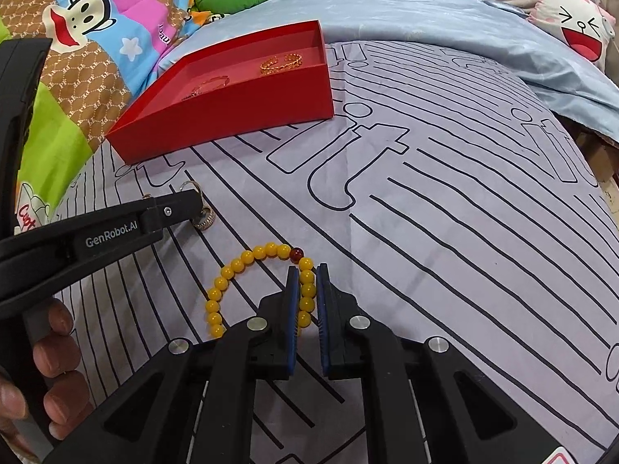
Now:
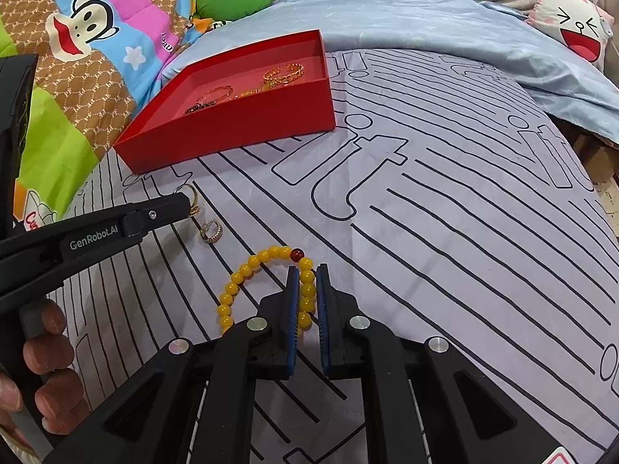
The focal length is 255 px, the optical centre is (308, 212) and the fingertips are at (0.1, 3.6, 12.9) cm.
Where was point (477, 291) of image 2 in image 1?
[482, 285]
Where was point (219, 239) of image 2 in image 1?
[210, 228]
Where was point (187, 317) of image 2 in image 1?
[175, 312]
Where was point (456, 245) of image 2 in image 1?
[460, 237]
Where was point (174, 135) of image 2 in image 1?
[168, 124]
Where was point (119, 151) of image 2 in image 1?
[112, 141]
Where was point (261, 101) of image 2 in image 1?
[258, 88]
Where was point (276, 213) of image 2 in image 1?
[271, 203]
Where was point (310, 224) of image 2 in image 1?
[307, 213]
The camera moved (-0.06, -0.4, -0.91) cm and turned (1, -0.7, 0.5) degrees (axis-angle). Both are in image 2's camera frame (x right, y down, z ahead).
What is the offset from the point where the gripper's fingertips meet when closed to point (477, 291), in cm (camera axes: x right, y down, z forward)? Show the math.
In image 1: (482, 285)
Lens distortion: too large to triangulate
Depth by eye ≈ 11.2 cm
Right of the camera ≈ 9.2 cm
Down from the camera ≈ 4.3 cm
Offset = (right, down, depth) − fingertips = (9.2, 4.3, 11.2) − (0.1, 3.6, 12.9) = (9.1, 0.7, -1.7) cm
Between the fingers? no
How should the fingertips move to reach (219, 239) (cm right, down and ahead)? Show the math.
In image 1: (210, 228)
Lens distortion: small
With the camera's turn undone = (210, 228) rotated by (-1, 0.7, -0.5) degrees = (214, 233)
Shift in y = 233 − 239 = -6 px, too small to triangulate
Depth by eye ≈ 17.1 cm
Right of the camera ≈ -6.3 cm
Down from the camera ≈ 1.9 cm
Offset = (right, down, depth) − fingertips = (-6.3, 1.9, 17.1) − (0.1, 3.6, 12.9) = (-6.4, -1.7, 4.2) cm
Between the fingers? no
